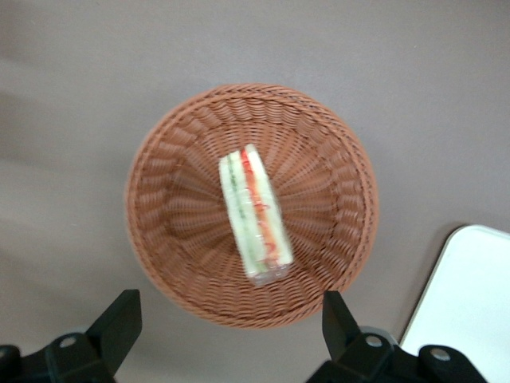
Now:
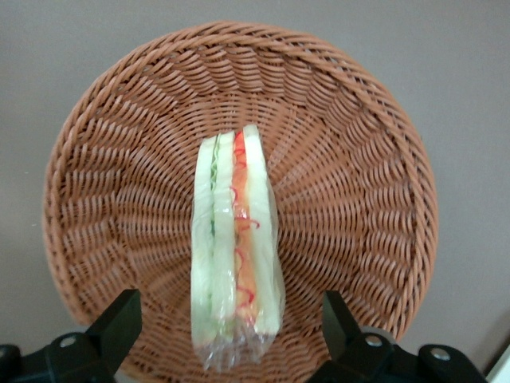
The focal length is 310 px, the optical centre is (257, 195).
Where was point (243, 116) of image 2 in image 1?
[242, 137]
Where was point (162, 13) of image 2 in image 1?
[172, 76]
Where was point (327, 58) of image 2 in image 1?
[290, 96]
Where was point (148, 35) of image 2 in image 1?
[165, 93]
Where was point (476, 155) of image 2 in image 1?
[398, 133]
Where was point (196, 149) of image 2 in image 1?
[215, 165]
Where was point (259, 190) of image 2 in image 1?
[264, 186]
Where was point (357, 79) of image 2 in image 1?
[310, 106]
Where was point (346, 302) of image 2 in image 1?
[331, 245]
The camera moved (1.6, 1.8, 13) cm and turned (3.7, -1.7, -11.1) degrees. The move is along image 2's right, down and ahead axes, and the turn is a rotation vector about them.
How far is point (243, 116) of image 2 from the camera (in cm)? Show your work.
In image 1: (242, 137)
Lens distortion: small
With the camera's turn undone = (242, 137) rotated by (-3.7, 1.7, 11.1) degrees = (261, 157)
Disparity in y = 157 - 116 = 41 px
Pixels from centre = 157 - 195 = -38 px
Depth = (focal length * move down - pixels from centre * move ahead) / disparity = (310 * 1.8 - (-38) * 13) / 41 = (558 - (-494)) / 41 = 1052 / 41 = 25.7 cm
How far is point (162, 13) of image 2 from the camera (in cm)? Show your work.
In image 1: (172, 76)
Lens distortion: small
With the camera's turn undone = (172, 76) rotated by (-3.7, 1.7, 11.1) degrees = (205, 86)
Disparity in y = 86 - 13 = 73 px
Pixels from centre = 86 - 195 = -109 px
Depth = (focal length * move down - pixels from centre * move ahead) / disparity = (310 * 1.8 - (-109) * 13) / 73 = (558 - (-1417)) / 73 = 1975 / 73 = 27.1 cm
